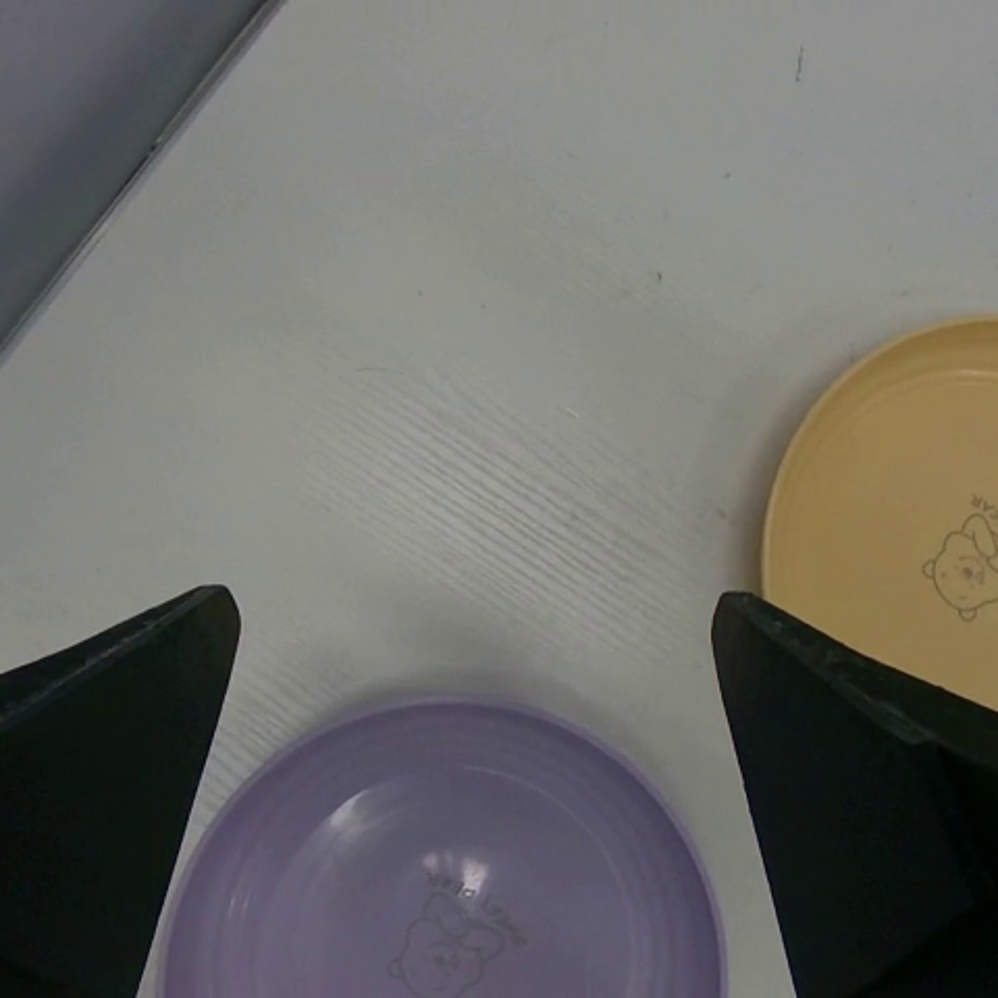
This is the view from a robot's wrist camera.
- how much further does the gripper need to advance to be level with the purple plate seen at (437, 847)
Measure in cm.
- Something like 1.3 cm.
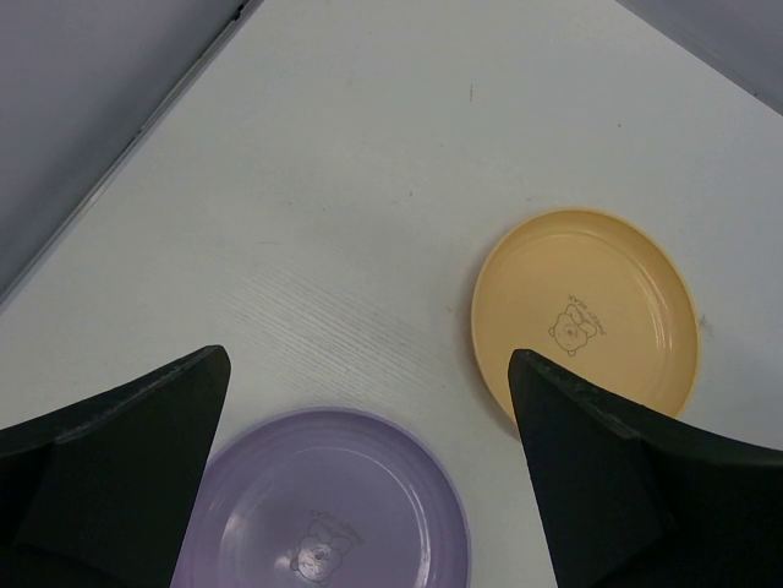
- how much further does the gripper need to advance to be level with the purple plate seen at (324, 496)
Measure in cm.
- Something like 2.4 cm.
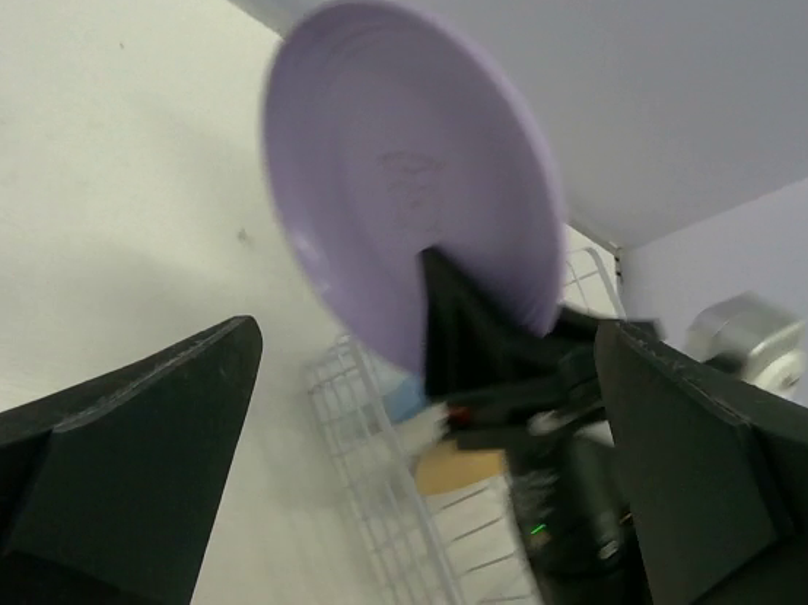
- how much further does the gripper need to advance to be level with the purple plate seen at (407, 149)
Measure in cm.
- Something like 14.3 cm.
